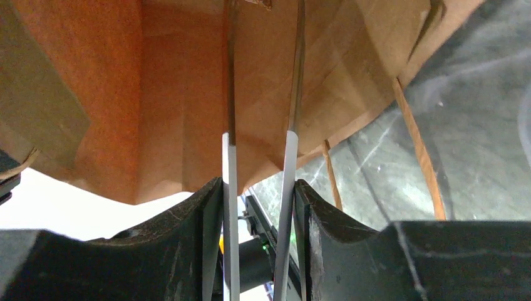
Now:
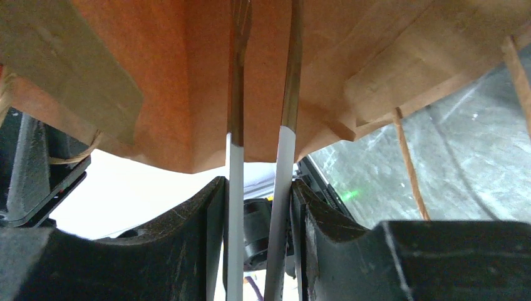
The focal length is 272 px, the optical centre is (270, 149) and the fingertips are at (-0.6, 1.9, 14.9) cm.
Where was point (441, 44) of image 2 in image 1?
[354, 85]
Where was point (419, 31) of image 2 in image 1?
[339, 74]
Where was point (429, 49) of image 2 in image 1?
[347, 89]
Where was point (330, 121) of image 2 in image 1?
[272, 154]
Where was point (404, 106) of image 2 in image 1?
[331, 138]
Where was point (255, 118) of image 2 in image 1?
[203, 150]
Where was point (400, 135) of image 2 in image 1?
[327, 166]
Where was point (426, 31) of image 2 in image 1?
[344, 74]
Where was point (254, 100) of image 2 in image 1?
[204, 133]
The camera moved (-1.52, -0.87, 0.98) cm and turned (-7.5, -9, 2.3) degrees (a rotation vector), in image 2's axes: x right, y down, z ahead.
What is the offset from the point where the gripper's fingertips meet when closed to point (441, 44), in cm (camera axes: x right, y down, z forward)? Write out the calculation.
In image 1: (354, 85)
Lens distortion: small
Without the rotation = (354, 85) rotated by (7.5, 9, -2.3) degrees = (405, 36)
Disparity in x = 405 - 441 = -36 px
Pixels from centre = 405 - 270 = 135 px
Depth = (focal length * move right - pixels from centre * move ahead) / disparity = (272 * (-1.52) - 135 * 0.98) / (-36) = (-413.44 - 132.3) / (-36) = -545.74 / (-36) = 15.2 cm
Right of the camera = (x - centre x) * depth / focal length = (441 - 270) * 15.2 / 272 = 9.6 cm
Down from the camera = (y - centre y) * depth / focal length = (44 - 149) * 15.2 / 272 = -5.9 cm
Offset = (right, down, depth) - fingertips = (9.6, -5.9, 15.2) - (-0.6, 1.9, 14.9) = (10.2, -7.8, 0.3) cm
Between the fingers? no
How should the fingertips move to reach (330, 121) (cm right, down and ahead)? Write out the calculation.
In image 1: (272, 154)
Lens distortion: small, but the point shifts too little to triangulate reliably
Depth ≈ 24.5 cm
Right of the camera = (x - centre x) * depth / focal length = (330 - 270) * 24.5 / 272 = 5.4 cm
Down from the camera = (y - centre y) * depth / focal length = (121 - 149) * 24.5 / 272 = -2.5 cm
Offset = (right, down, depth) - fingertips = (5.4, -2.5, 24.5) - (-0.6, 1.9, 14.9) = (6.0, -4.4, 9.6) cm
Between the fingers? no
